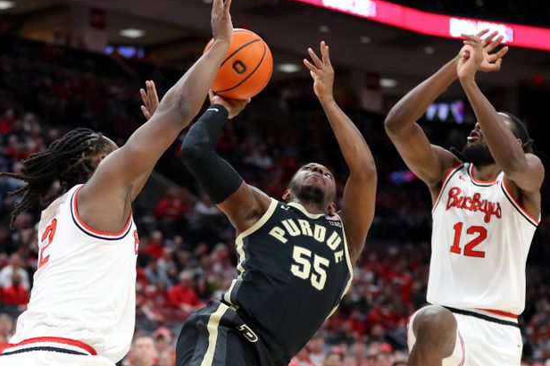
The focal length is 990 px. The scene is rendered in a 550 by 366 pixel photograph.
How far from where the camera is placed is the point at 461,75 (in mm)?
5294

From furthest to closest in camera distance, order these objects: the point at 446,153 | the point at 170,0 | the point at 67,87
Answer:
the point at 170,0 > the point at 67,87 > the point at 446,153

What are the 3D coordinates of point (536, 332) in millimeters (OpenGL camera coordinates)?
(5014, -2871, -18988)

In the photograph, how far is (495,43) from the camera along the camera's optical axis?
5.40 m

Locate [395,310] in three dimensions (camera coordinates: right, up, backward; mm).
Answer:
(2194, -2324, -18083)

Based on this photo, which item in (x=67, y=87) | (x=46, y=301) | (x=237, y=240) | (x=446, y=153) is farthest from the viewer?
(x=67, y=87)

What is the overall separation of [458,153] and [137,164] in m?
2.55

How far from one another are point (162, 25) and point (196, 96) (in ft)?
78.2

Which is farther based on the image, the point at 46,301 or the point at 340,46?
the point at 340,46

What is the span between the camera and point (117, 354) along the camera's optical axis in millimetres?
4240

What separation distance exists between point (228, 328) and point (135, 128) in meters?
16.5

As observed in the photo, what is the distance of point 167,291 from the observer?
14528mm

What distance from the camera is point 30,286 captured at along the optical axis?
13.0 metres

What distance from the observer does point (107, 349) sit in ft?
13.7

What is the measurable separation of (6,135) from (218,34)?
13.5 m

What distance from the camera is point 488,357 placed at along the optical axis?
18.0 feet

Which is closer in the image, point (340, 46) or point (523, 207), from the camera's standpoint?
point (523, 207)

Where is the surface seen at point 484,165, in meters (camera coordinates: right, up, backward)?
(1.23, 0.10, -5.80)

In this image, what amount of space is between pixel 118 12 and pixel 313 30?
572cm

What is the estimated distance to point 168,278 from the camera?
589 inches

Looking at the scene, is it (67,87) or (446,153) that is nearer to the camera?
(446,153)

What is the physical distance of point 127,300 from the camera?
428 cm

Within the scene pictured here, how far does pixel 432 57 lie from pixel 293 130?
6.70 meters
